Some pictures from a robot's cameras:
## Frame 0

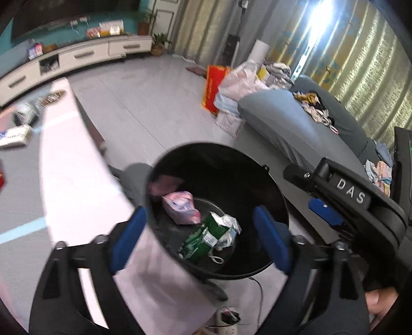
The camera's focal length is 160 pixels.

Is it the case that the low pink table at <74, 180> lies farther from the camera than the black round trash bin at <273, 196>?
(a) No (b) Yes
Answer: a
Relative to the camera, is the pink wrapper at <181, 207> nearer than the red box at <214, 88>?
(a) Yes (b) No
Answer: a
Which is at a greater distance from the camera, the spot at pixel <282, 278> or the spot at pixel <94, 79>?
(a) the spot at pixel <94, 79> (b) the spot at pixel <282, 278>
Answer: a
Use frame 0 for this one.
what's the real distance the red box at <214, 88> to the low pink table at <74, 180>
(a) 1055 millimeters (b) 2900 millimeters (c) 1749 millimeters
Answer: a
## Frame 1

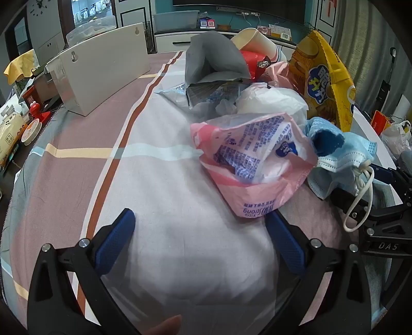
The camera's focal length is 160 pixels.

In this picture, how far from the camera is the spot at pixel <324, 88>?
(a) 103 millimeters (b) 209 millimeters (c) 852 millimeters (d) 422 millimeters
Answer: a
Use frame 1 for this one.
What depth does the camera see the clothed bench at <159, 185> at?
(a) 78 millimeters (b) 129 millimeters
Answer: b
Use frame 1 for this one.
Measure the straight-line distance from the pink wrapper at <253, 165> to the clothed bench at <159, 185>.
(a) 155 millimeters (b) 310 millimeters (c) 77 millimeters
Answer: c
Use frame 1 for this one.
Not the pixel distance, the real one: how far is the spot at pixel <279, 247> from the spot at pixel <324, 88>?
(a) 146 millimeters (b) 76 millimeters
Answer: a
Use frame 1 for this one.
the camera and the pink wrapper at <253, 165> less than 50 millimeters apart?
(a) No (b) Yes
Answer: a
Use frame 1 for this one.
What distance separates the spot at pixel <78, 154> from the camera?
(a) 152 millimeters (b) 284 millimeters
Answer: a
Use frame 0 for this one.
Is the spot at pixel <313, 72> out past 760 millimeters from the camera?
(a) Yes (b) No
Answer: a
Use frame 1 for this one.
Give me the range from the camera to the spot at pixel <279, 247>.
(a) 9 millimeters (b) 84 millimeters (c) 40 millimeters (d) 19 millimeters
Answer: b
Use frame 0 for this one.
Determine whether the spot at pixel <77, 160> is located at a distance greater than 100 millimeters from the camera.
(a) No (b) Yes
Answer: b
